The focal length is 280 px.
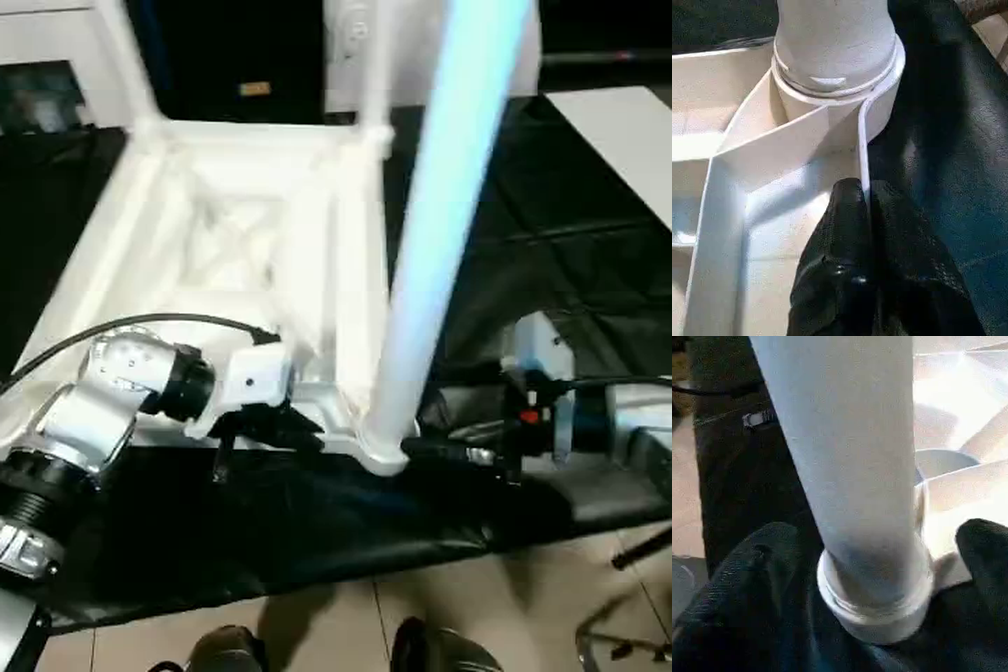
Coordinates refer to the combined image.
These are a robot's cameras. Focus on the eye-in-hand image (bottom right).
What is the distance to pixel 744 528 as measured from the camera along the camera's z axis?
0.722 feet

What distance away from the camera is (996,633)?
14.6 centimetres

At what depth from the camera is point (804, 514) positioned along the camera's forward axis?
22.2 cm

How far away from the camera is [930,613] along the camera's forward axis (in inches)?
6.25

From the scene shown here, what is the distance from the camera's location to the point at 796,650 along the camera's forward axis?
0.155 meters

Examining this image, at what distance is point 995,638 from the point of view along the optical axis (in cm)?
14.4

